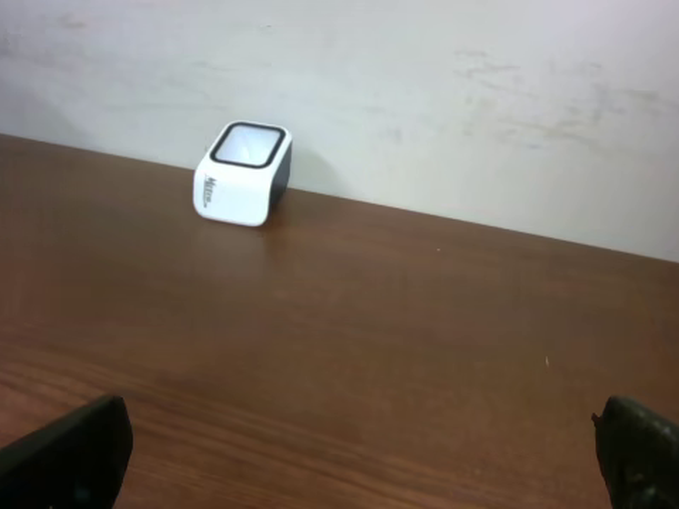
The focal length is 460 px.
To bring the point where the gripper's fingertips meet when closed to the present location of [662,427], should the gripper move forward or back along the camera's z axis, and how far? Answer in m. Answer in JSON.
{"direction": "back", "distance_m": 0.021}

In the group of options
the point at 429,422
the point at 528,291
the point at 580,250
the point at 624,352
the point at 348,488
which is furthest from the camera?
the point at 580,250

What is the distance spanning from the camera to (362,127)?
23.55 inches

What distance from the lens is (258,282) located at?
1.460 feet

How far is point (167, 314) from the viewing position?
390mm

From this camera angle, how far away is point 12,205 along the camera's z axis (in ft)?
1.734

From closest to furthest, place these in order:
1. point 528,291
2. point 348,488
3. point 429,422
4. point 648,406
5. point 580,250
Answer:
point 348,488 → point 429,422 → point 648,406 → point 528,291 → point 580,250

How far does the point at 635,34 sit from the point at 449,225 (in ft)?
0.961

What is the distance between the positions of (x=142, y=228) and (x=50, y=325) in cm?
17.0

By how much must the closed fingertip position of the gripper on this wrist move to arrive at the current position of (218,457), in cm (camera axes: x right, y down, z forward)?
(-7.6, 8.7, 18.1)

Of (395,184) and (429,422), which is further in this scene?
(395,184)

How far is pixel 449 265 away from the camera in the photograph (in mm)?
508

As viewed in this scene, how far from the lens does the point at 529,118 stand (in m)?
0.543

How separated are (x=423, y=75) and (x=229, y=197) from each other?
27.4 cm

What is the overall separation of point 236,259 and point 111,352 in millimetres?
160

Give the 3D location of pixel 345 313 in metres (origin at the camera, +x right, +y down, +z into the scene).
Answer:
(0.006, 0.053, 0.414)

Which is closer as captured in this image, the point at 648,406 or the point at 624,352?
the point at 648,406

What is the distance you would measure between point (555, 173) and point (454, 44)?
20.1cm

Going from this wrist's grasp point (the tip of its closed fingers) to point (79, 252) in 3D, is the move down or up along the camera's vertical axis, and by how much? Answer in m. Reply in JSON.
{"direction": "up", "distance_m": 0.037}

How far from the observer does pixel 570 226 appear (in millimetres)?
590

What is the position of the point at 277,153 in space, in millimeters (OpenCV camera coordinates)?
(-73, -121, 550)

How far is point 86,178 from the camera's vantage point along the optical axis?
61.5 centimetres

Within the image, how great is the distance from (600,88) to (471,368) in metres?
0.373

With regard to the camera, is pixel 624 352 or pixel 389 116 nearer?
pixel 624 352

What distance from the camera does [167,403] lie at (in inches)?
12.14

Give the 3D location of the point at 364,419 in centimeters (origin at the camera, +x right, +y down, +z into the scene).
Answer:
(1.7, 11.2, 31.1)

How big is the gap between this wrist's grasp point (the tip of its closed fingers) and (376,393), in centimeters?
24.8
